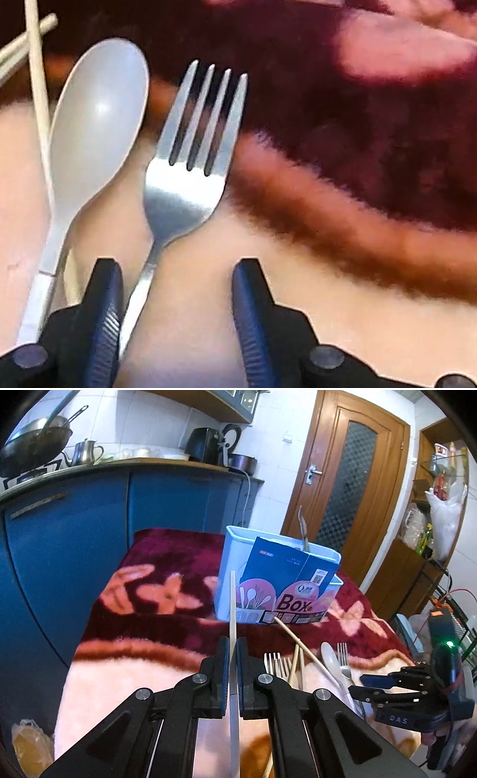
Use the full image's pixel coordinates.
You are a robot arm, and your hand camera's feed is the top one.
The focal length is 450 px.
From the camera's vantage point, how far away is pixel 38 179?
133mm

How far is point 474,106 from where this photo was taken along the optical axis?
0.525 feet

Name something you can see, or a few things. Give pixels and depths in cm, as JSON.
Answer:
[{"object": "steel fork", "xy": [192, 149], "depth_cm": 14.1}, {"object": "beige spoon", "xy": [93, 127], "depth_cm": 13.5}]

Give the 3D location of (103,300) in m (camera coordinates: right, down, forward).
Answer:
(-0.030, 0.024, 0.096)

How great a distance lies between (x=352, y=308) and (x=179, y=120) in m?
0.079

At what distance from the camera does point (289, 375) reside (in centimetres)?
8.1

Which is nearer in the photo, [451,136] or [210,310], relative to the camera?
[210,310]

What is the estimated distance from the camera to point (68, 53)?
155mm

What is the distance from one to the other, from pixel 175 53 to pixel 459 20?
15.7cm

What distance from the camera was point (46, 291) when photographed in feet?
0.371

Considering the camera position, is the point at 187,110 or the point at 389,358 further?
the point at 187,110

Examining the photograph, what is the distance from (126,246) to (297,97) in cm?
7.7

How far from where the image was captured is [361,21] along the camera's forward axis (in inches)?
6.84

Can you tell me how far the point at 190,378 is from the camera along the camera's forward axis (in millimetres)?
114

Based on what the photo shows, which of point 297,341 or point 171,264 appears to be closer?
point 297,341

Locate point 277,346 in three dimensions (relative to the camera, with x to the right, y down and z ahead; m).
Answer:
(0.009, 0.031, 0.089)

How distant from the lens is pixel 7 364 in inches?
2.82
